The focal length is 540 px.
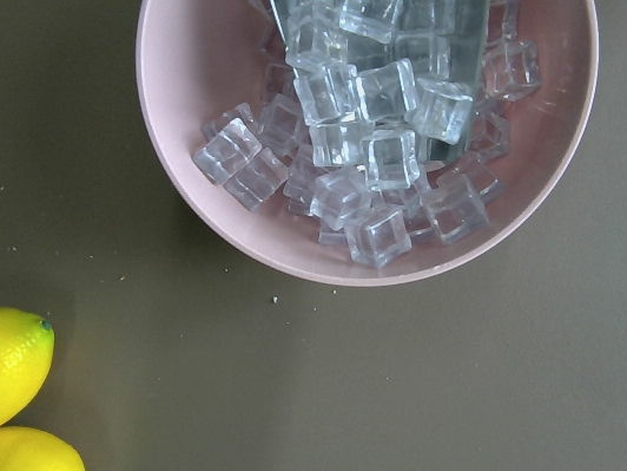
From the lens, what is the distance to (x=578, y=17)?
0.758ft

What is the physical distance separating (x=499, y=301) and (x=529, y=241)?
41mm

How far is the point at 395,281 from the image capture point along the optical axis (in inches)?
9.38

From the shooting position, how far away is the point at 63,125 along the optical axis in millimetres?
352

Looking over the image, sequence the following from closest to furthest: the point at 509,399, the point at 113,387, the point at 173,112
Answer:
1. the point at 173,112
2. the point at 509,399
3. the point at 113,387

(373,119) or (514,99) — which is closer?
(373,119)

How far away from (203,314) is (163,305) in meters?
0.027

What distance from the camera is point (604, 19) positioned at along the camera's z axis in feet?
1.032

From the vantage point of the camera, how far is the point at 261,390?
0.348m

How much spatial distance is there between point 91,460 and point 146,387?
62mm

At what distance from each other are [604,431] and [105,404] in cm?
31.2

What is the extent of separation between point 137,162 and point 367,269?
177 millimetres

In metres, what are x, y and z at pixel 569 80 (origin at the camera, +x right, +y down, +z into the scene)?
(0.116, -0.070, 0.241)

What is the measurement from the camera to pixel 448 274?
1.089ft

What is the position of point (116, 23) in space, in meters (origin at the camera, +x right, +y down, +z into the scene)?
(-0.125, -0.134, 0.345)

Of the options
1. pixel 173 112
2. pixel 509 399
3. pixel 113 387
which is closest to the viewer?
pixel 173 112

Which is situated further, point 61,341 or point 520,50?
point 61,341

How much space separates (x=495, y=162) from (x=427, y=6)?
0.090m

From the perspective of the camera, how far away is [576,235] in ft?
1.058

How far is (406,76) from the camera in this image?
0.234 m

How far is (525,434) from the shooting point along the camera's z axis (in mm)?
332

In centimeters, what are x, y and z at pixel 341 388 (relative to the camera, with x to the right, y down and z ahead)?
(1.7, 9.6, 34.2)

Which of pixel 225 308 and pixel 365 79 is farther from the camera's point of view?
pixel 225 308
